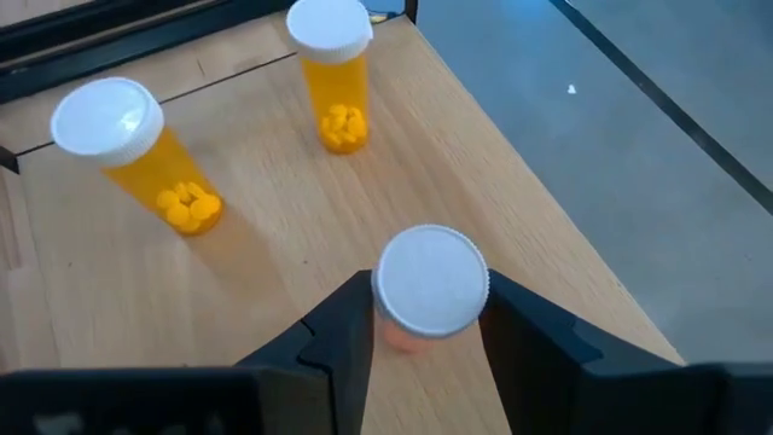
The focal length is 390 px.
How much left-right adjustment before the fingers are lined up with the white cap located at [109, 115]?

I'd say 0.088 meters to the left.

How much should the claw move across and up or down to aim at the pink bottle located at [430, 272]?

Translate 0.002 meters to the left and 0.013 meters up.

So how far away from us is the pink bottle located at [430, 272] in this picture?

About 0.089 meters.

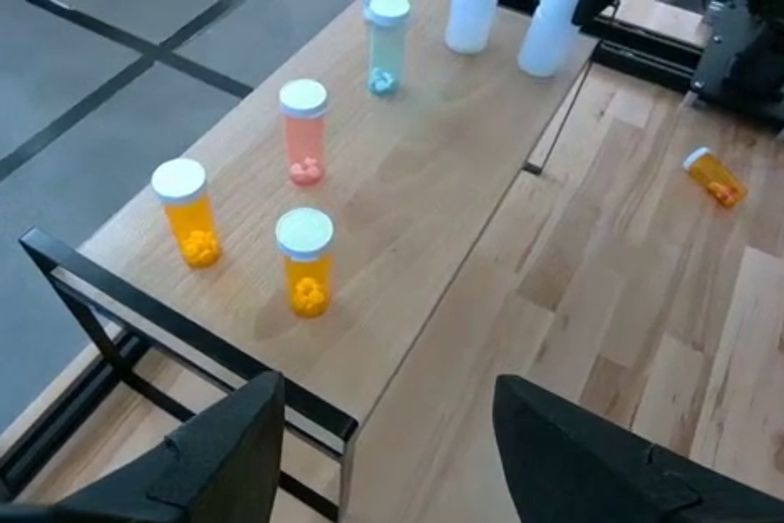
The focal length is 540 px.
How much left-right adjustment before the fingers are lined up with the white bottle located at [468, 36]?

I'd say 0.079 meters to the right.

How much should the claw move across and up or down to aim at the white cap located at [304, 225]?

Translate 0.032 meters to the left and 0.004 meters up.

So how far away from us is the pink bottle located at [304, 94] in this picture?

About 0.303 meters.

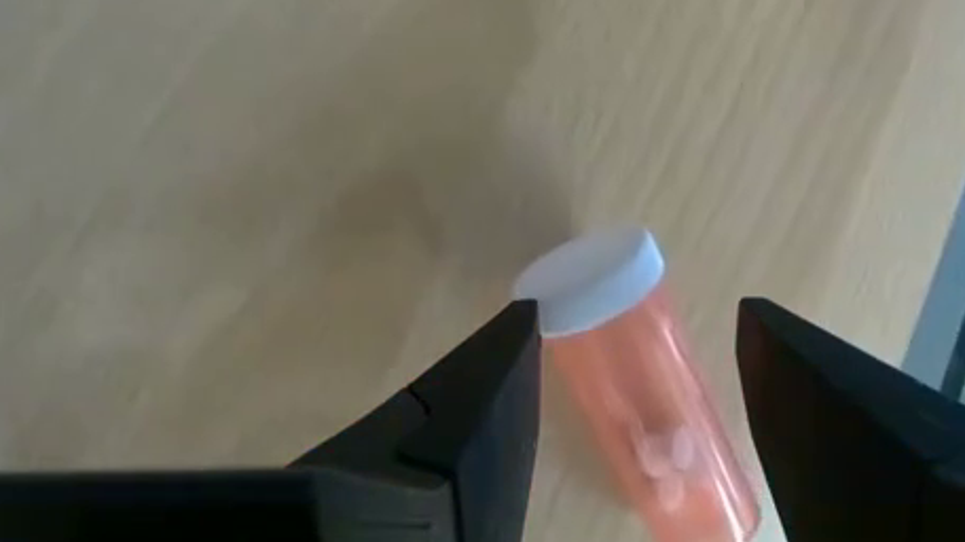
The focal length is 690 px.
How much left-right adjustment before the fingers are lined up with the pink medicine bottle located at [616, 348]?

I'd say 0.005 meters to the left.

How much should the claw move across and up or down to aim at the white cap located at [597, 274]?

Translate 0.008 meters to the left and 0.004 meters up.

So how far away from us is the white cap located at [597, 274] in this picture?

About 0.117 meters.

